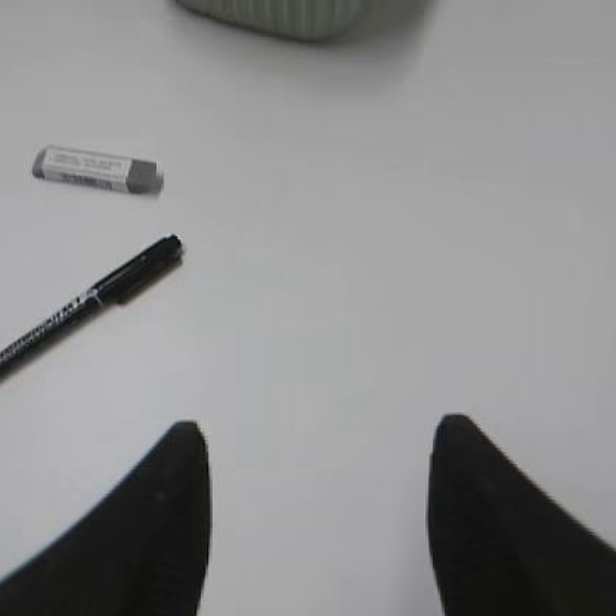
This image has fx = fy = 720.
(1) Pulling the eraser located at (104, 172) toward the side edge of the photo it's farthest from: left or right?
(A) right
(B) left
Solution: A
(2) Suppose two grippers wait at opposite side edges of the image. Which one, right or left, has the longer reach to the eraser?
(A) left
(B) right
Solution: B
